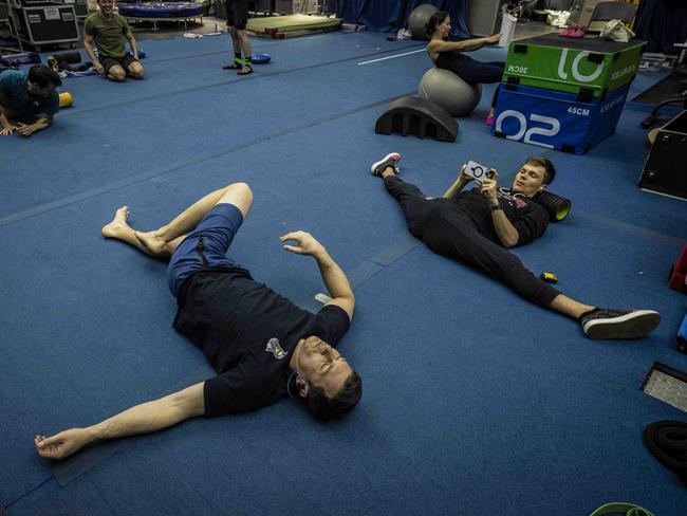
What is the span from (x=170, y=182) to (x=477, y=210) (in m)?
2.10

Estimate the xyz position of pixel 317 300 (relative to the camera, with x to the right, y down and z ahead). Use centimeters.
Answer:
(-13, 21, 227)

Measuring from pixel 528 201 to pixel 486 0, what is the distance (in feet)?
25.2

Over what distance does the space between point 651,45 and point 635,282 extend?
24.6ft

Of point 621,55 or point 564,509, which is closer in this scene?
point 564,509

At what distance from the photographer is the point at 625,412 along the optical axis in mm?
1776

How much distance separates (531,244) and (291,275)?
1.44 m

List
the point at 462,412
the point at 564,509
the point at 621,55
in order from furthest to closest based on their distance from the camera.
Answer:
the point at 621,55 → the point at 462,412 → the point at 564,509

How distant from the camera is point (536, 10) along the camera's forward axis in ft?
44.7

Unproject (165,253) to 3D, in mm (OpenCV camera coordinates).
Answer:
(-925, -25, 2441)

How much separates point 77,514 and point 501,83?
437cm

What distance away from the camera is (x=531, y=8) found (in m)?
13.3

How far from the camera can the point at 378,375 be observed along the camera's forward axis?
74.5 inches

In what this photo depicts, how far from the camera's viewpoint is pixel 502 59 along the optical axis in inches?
293

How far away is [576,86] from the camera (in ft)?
12.9

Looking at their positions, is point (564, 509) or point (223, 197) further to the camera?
point (223, 197)

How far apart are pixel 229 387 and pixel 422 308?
1.02 metres

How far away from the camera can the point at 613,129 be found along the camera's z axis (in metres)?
4.71

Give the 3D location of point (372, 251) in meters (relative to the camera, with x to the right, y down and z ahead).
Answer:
(0.16, -0.04, 2.67)

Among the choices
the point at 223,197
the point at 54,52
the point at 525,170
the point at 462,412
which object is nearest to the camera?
the point at 462,412

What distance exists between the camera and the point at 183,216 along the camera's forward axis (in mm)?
2346

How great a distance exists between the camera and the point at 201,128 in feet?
14.2

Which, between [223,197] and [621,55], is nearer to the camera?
[223,197]
